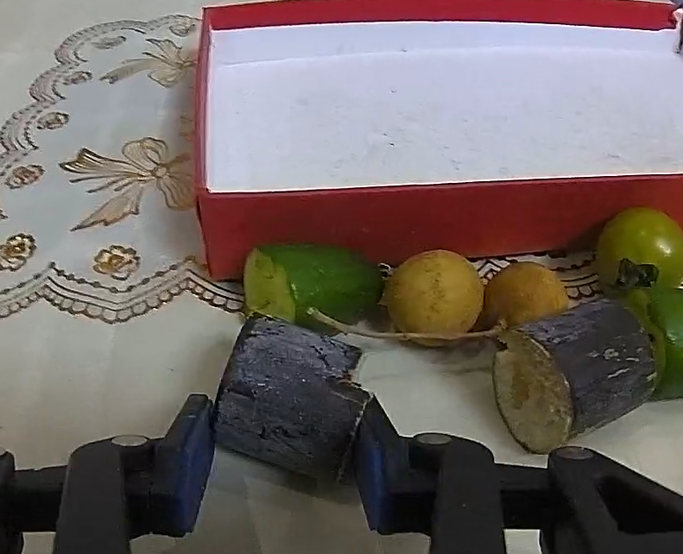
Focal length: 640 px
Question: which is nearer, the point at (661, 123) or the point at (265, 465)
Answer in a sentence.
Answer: In this photo, of the point at (661, 123) and the point at (265, 465), the one closer to the camera is the point at (265, 465).

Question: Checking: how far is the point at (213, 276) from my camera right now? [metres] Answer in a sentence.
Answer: From where the picture was taken, the point at (213, 276) is about 0.207 m away.

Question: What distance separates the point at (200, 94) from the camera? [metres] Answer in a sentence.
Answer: The point at (200, 94) lies at roughly 0.245 m from the camera.

